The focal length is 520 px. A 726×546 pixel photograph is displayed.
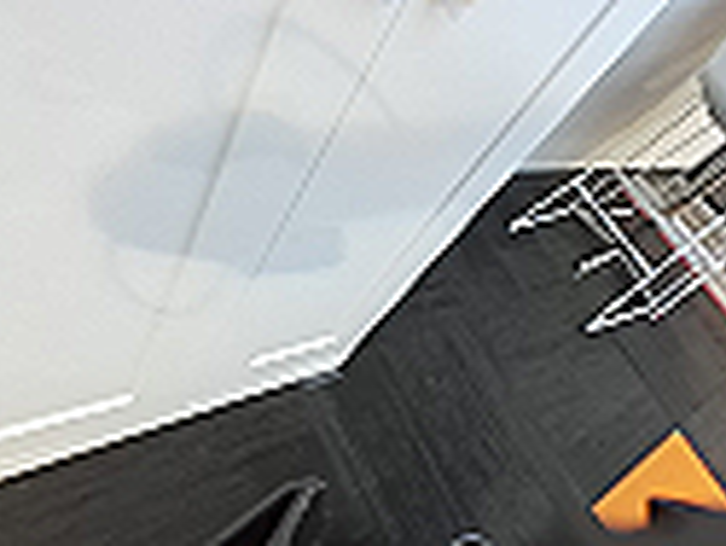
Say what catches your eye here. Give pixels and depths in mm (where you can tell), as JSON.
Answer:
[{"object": "white wire-legged chair", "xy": [717, 188]}, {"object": "dark floor", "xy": [484, 409], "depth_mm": 1428}]

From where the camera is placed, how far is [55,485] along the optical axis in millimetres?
869

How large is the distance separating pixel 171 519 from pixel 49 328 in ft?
1.633

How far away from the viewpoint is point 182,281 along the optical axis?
25.15 inches

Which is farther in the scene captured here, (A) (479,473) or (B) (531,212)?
(B) (531,212)

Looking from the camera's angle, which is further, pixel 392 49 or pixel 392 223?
pixel 392 223

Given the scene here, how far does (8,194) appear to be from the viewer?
421mm

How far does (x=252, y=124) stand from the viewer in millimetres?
484

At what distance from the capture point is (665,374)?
194.4cm

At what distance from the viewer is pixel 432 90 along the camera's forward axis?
56.4 centimetres

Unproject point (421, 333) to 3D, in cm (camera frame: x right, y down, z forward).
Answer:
(16.8, 17.6, 149.5)

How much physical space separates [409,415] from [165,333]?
2.443 ft

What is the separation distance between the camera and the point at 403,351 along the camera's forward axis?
4.675 feet

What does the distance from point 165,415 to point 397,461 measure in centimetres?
53.3

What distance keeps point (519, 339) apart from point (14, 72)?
5.127 ft

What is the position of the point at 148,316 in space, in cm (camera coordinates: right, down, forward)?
(-27.1, 5.5, 66.9)

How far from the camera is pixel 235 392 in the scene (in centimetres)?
106.0

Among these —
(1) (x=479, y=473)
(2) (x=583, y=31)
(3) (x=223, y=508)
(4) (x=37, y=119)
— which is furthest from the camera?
(1) (x=479, y=473)
